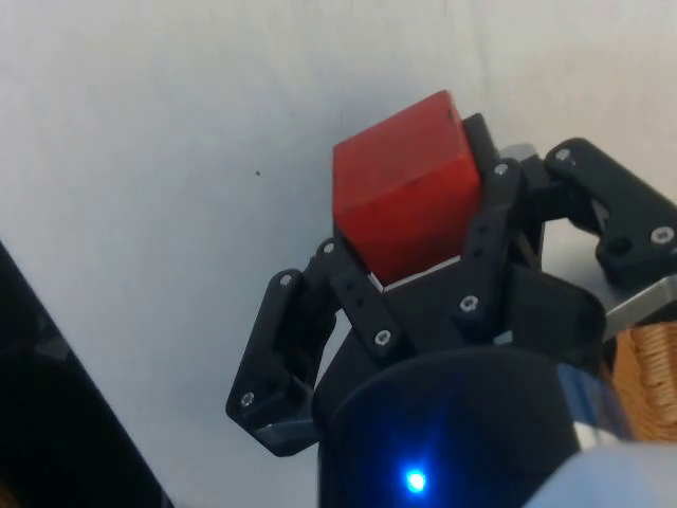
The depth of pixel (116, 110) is 13.8 inches.
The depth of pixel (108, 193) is 15.0 inches.
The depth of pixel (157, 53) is 13.0 inches.
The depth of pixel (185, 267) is 16.2 inches.
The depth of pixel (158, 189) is 14.9 inches.
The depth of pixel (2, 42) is 13.1 inches.
